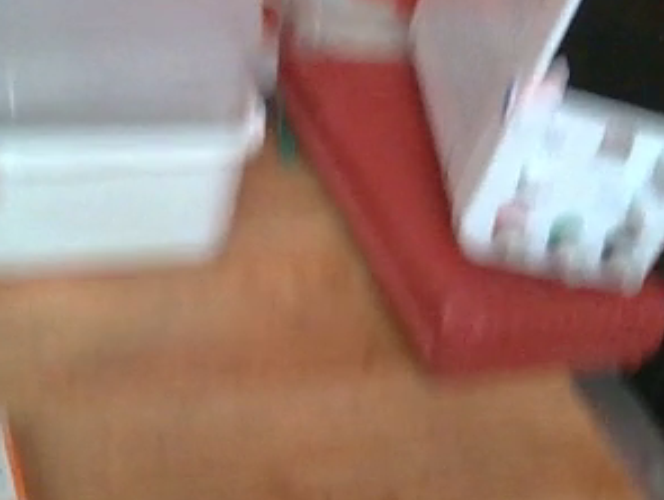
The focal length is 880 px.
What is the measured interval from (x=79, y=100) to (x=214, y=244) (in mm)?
101

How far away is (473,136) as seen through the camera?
0.38 meters

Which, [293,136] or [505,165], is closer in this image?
[505,165]

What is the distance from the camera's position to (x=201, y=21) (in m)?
0.34

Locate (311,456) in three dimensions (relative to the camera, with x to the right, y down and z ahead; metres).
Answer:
(-0.008, 0.079, 0.343)

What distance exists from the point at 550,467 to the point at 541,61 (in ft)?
0.53

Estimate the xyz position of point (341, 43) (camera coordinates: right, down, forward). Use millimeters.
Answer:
(5, -127, 532)

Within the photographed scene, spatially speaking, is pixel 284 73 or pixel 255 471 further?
pixel 284 73

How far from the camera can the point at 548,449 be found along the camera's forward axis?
366 mm

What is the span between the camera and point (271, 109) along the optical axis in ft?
1.66

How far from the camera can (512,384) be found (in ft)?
1.29

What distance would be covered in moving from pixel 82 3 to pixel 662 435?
314mm

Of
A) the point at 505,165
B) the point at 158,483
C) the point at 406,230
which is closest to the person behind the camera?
the point at 158,483

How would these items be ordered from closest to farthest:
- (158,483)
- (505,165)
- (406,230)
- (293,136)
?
(158,483) → (505,165) → (406,230) → (293,136)

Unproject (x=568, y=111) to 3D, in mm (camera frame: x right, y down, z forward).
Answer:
(90, -53, 334)

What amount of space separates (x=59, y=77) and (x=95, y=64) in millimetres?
15

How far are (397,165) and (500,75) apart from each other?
8.6cm

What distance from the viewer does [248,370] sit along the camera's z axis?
37.0 centimetres

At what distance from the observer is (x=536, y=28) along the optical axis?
13.01 inches

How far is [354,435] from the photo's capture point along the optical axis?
354 mm

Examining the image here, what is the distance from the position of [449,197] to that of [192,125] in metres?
0.12

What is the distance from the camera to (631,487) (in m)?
0.36

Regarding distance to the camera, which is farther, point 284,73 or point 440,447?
point 284,73
